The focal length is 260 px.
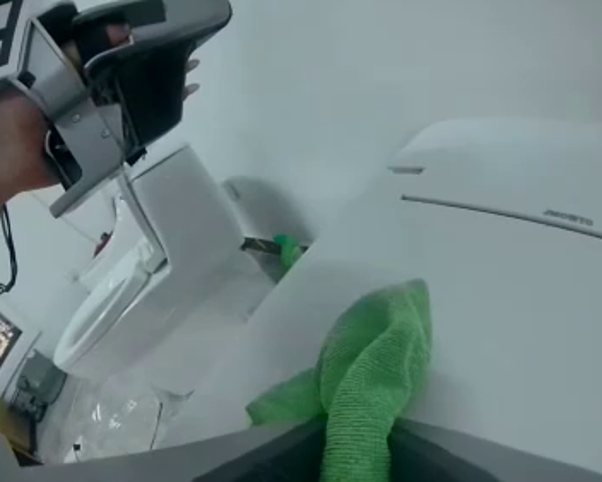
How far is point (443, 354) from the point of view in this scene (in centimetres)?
11.0

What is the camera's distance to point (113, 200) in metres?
1.477

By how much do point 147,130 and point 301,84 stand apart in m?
0.459

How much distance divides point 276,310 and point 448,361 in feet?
0.430

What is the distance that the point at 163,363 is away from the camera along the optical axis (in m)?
0.791

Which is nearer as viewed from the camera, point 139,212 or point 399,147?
point 399,147

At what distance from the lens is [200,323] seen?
827mm

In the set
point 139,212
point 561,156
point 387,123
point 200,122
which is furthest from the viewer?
point 200,122

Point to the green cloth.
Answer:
(380,344)

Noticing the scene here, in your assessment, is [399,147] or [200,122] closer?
[399,147]

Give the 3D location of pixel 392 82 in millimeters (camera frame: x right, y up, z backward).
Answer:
(152, 290, -423)

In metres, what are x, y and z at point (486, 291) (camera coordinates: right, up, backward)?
(0.104, -0.026, -0.121)

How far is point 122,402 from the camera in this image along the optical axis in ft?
3.391

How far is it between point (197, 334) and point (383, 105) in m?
0.840

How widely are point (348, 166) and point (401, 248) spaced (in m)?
0.491

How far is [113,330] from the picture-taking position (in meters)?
0.641

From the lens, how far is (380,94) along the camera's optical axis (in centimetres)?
45.4

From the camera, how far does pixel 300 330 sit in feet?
0.561
